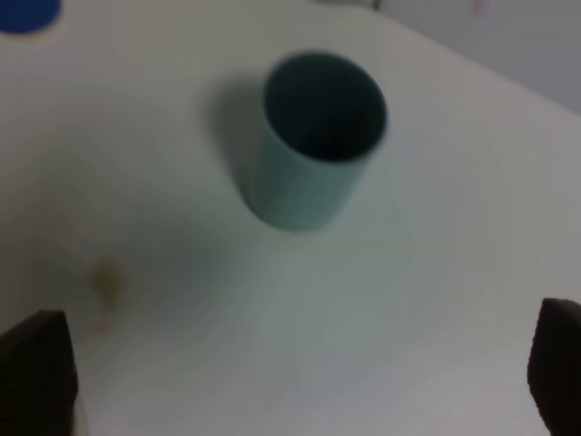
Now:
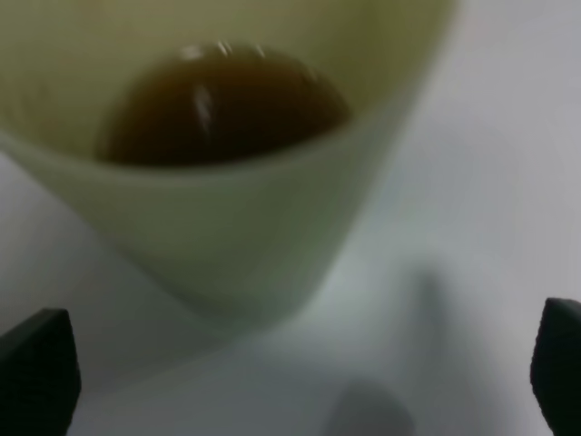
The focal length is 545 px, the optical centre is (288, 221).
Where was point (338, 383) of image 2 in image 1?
out of view
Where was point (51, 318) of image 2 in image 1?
on the gripper
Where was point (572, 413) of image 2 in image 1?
on the gripper
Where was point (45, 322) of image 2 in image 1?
on the gripper
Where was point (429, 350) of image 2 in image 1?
out of view
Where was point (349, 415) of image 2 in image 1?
out of view
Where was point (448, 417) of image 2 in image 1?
out of view
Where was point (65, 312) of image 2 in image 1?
on the gripper
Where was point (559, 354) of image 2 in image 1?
on the gripper
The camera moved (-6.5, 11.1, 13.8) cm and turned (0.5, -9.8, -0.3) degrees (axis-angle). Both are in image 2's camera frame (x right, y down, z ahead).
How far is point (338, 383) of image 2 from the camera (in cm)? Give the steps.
In image 1: out of view, so can't triangulate
Depth by eye ~ 13.0 cm
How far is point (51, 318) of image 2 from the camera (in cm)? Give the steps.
In image 1: it moves with the camera, so can't triangulate
Depth by eye ~ 10.9 cm
